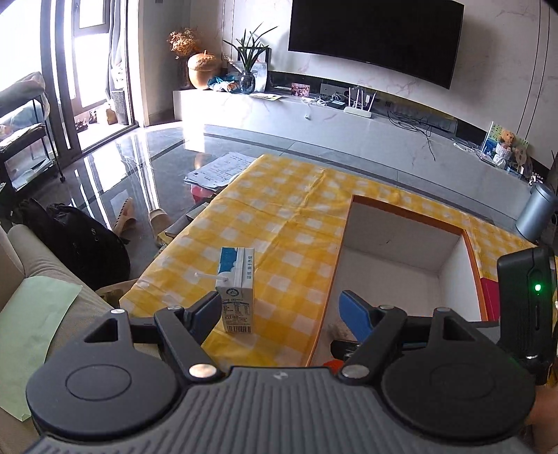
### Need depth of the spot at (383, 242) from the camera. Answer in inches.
It's about 17.1 in away.

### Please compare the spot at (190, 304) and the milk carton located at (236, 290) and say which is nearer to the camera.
The milk carton located at (236, 290), it seems.

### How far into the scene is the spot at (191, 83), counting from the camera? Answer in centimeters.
Its depth is about 200.3 cm.

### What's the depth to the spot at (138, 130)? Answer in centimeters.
Close to 202.0 cm.

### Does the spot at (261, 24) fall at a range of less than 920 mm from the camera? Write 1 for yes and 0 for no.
0

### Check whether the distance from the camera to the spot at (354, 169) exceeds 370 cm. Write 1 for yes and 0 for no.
0

